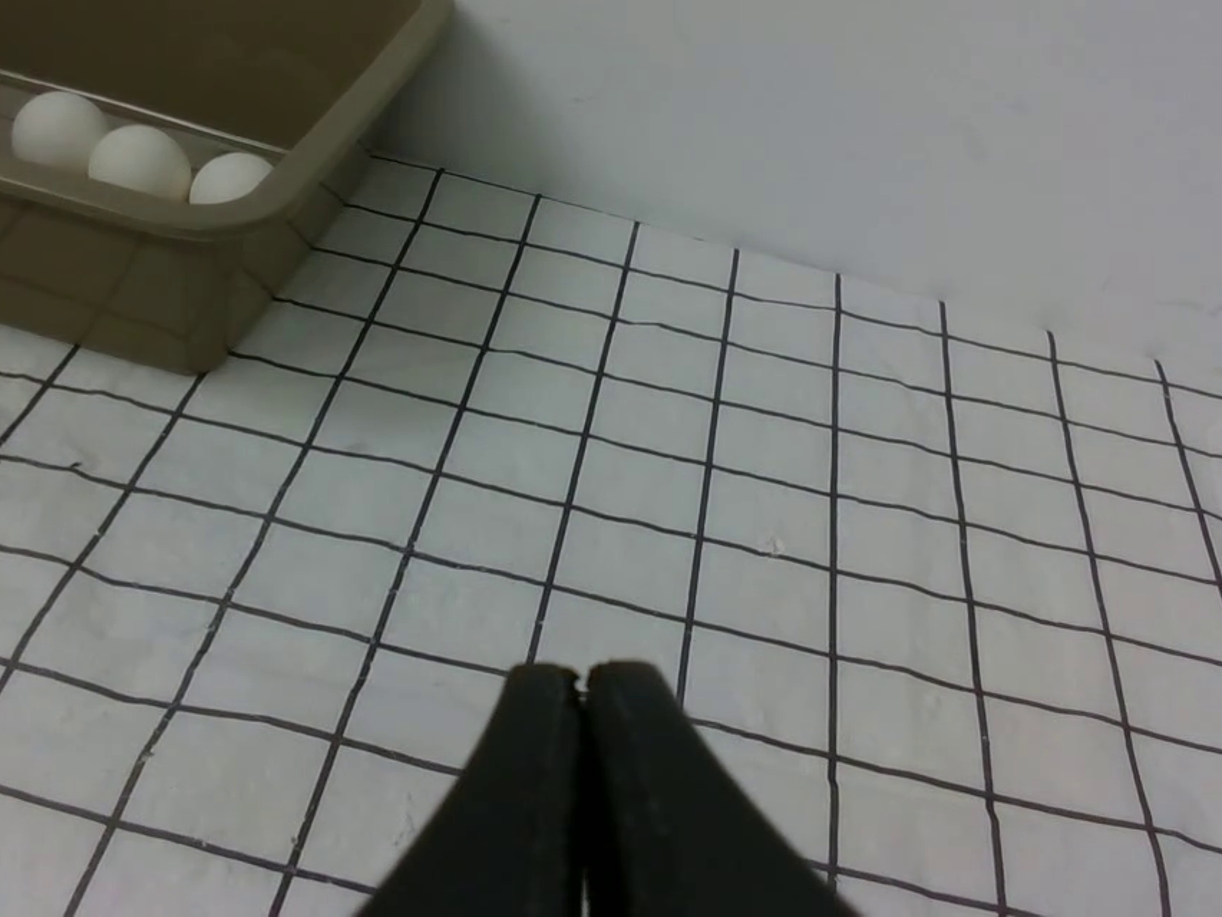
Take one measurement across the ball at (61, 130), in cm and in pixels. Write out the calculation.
Physical size ≈ 3.5 cm
Opposite edges: (14, 119), (99, 139)
Size in pixels = √((99 − 14)² + (139 − 119)²) = 87 px
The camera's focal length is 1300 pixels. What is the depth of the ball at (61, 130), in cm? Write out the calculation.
Depth = focal length × physical size / size in pixels = 1300 × 3.5 / 87 = 52.3 cm
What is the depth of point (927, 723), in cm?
41.2
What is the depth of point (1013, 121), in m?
0.537
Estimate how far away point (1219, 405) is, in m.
0.569
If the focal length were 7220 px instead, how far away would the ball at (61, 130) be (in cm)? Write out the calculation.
Depth = focal length × physical size / size in pixels = 7220 × 3.5 / 87 = 290.5 cm
